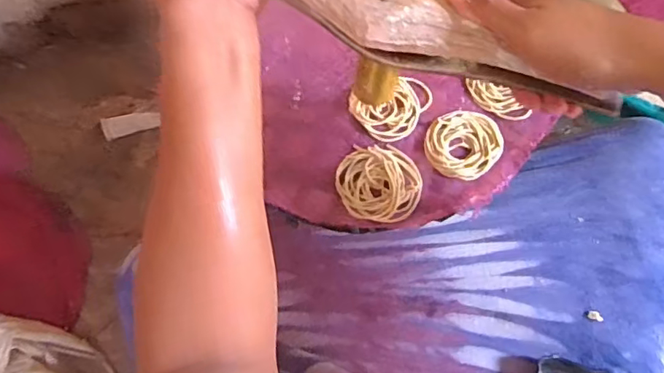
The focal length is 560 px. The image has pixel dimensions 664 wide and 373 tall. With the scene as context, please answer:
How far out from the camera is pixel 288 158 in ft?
1.664

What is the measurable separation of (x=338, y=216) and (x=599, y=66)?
25.0 centimetres

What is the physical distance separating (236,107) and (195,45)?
44 mm

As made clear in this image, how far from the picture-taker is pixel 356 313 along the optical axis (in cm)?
53.3

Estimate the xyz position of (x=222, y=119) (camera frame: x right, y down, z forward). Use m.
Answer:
(-0.065, -0.042, 0.365)

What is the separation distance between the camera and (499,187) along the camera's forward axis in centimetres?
46.8

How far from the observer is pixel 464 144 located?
1.610 ft

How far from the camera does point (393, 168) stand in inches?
19.32

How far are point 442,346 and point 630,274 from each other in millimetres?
185

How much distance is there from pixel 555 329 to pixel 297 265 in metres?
0.251

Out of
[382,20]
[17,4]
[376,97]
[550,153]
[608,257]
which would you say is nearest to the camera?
[382,20]

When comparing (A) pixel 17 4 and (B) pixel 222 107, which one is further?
(A) pixel 17 4

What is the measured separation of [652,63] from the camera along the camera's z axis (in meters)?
0.282

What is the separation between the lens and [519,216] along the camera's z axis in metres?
0.520

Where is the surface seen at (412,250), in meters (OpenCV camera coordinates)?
(0.081, 0.062, 0.539)

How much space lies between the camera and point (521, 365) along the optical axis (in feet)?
1.602

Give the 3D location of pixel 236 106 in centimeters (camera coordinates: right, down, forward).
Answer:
(-5.7, -5.1, 36.8)

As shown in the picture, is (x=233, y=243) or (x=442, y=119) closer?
(x=233, y=243)

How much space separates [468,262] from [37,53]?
71.0 cm

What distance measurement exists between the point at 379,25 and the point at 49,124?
662 mm

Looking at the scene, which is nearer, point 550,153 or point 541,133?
point 541,133

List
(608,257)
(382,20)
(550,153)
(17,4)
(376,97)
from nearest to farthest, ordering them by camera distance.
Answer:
1. (382,20)
2. (376,97)
3. (608,257)
4. (550,153)
5. (17,4)

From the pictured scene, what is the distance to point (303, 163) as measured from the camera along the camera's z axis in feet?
1.658
